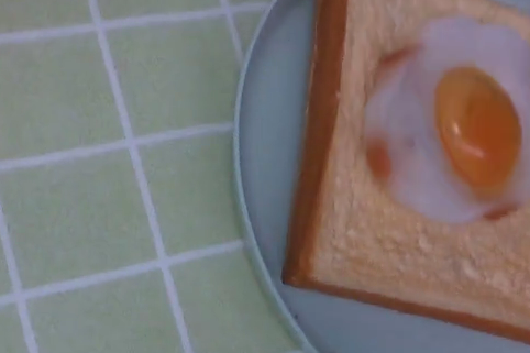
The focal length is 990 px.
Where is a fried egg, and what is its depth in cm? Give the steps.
Pixel: (461, 94)
Edge pixels: (454, 16), (461, 222)
Size in the image = √((461 − 454)² + (222 − 16)²) = 206 px
Actual size ≈ 7.2 cm
Depth = focal length × actual size ÷ size in the image = 990 × 7.2 ÷ 206 = 34.6 cm
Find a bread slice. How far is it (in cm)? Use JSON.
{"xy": [486, 275], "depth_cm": 33.6}
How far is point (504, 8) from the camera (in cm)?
36.0
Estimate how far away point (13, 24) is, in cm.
31.8
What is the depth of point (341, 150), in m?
0.32
